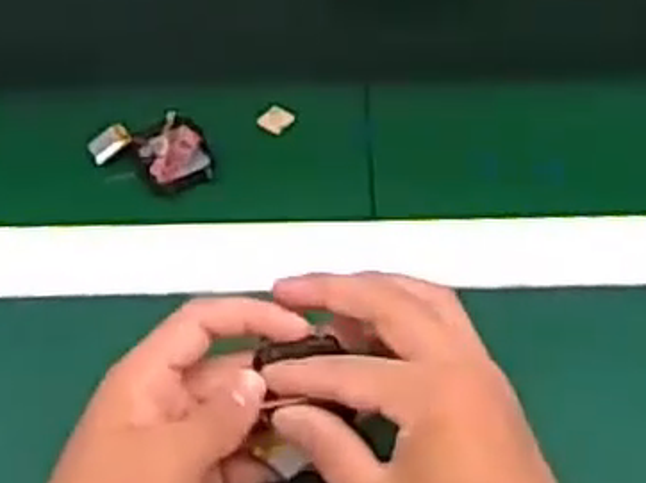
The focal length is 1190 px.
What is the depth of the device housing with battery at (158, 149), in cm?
62.8
